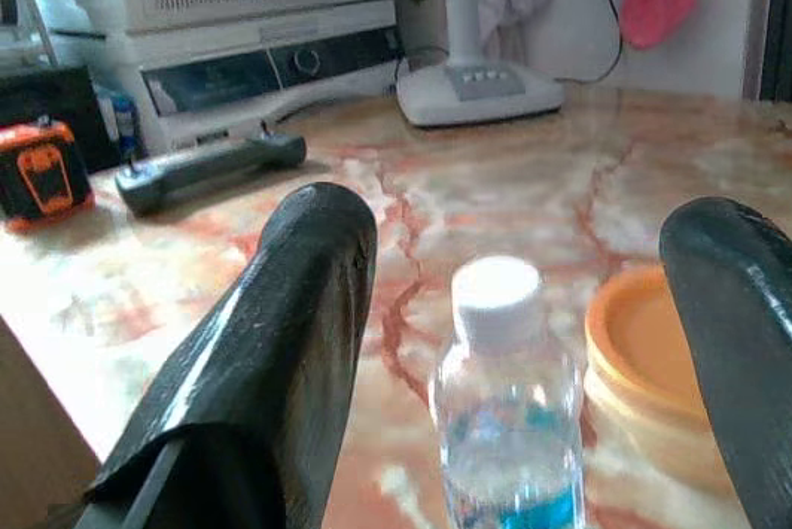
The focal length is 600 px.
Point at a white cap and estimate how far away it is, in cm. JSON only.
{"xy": [497, 312], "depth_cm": 18.7}
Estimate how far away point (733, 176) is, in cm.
60.8
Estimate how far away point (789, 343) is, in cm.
6.6
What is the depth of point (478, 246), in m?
0.507
